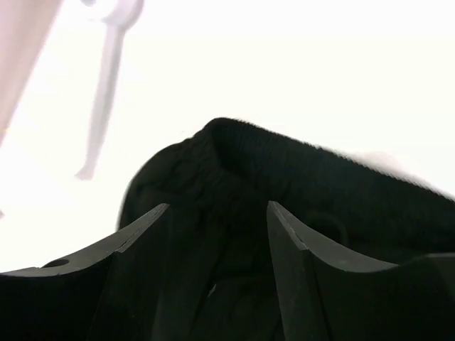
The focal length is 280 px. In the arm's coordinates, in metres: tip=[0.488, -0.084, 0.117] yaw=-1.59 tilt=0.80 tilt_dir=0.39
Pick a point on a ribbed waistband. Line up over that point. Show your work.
Ribbed waistband: at (284, 163)
Going straight down, the gripper lands at: (261, 182)
Offset right in the image ≈ 0.017 m
Offset up in the image ≈ 0.015 m
Image right, in the arm's axes = (cos(yaw), sin(yaw)) = (cos(-1.59), sin(-1.59)) = (-0.019, -1.000)
Image up, in the arm's axes = (-sin(yaw), cos(yaw)) = (1.000, -0.019)
Move = offset right × image right + offset up × image up = 0.017 × (-0.019, -1.000) + 0.015 × (1.000, -0.019) = (0.015, -0.017) m
Goal = tip + move = (0.488, -0.084) + (0.015, -0.017) = (0.503, -0.101) m
Length of the move = √(0.015² + (-0.017)²) = 0.023 m
Lined up before the move (within 0.02 m)? 0.023 ≥ 0.02, so no
